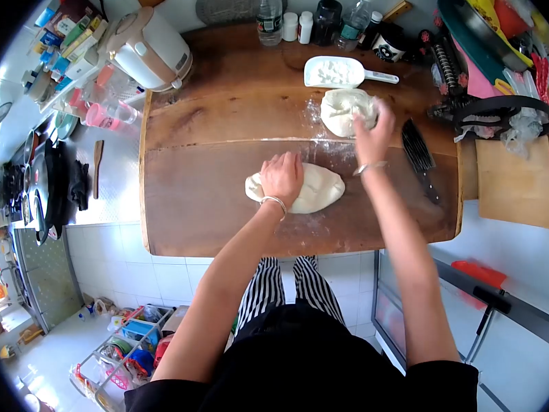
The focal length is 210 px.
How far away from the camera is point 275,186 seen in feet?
1.398

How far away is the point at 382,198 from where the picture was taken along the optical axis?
331 millimetres

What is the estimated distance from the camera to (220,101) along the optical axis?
1.577 ft

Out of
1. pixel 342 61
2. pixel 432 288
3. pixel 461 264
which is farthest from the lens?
pixel 461 264

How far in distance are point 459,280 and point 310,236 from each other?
2.002 feet

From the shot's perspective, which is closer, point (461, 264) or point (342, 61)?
point (342, 61)

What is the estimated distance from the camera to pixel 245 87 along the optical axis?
0.474 metres

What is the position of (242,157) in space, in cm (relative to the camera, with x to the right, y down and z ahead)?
(-7.7, -11.4, 48.6)

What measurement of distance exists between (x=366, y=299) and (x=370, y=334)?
0.363 metres

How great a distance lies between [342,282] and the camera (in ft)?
4.344

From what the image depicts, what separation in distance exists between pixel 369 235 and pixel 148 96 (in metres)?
0.741

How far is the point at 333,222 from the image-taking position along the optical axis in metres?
0.496

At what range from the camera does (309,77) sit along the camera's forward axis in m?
0.464

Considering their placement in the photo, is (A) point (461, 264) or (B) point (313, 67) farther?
(A) point (461, 264)

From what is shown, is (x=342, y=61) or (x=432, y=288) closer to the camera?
(x=432, y=288)

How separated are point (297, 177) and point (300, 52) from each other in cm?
36.3

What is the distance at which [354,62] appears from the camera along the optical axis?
16.12 inches

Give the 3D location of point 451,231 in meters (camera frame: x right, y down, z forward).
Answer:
(0.558, 0.077, 0.491)

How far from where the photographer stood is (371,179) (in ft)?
1.126

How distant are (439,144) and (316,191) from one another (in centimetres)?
44.0

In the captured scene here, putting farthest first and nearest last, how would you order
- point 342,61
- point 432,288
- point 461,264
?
point 461,264 → point 342,61 → point 432,288

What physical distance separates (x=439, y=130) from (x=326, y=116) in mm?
398

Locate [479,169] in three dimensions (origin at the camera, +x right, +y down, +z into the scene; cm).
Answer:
(76.4, -14.7, 49.5)
